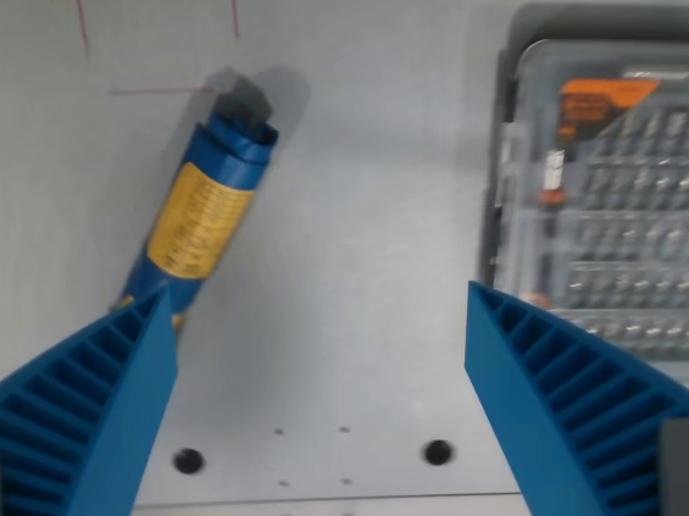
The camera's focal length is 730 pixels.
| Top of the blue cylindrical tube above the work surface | 3.6 cm |
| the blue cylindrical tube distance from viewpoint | 30.5 cm |
